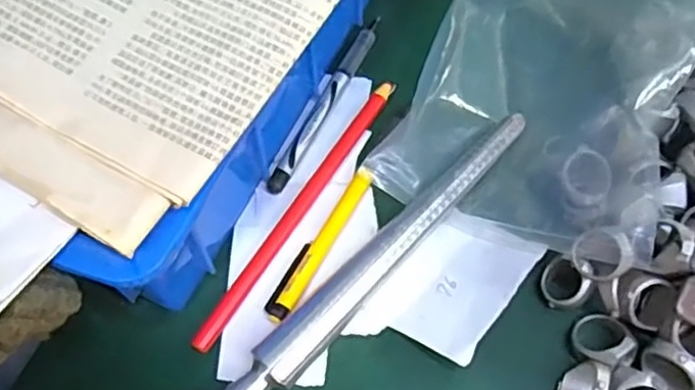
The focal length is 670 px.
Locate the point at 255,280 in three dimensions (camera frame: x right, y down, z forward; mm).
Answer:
(-43, 40, 313)

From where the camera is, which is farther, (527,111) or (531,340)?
(527,111)

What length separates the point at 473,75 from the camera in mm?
366

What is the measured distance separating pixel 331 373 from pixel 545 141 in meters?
0.161

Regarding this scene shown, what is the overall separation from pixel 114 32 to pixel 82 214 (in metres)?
0.077

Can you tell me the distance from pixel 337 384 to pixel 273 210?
92 millimetres

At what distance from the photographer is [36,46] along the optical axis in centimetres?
25.7

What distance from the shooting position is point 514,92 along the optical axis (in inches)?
14.33

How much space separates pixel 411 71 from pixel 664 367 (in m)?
0.189

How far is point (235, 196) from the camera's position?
0.328 metres

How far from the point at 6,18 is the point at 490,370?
0.831 feet

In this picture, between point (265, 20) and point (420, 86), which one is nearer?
point (265, 20)

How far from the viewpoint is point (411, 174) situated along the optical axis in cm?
33.7

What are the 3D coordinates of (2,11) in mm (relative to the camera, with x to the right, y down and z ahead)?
(-137, -73, 263)

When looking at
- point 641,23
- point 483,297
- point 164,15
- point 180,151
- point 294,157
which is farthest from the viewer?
point 641,23

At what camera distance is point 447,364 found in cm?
30.3

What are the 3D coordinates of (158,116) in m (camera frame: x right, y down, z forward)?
(-0.069, -0.029, 0.243)

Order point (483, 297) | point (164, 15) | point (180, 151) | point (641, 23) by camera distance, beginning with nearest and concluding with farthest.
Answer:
point (180, 151) → point (164, 15) → point (483, 297) → point (641, 23)

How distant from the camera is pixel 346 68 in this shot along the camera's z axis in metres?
0.364

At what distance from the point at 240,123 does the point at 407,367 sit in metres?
0.138

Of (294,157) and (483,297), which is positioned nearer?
(483,297)

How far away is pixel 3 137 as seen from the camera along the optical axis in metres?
0.238

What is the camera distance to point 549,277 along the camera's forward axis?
12.34 inches
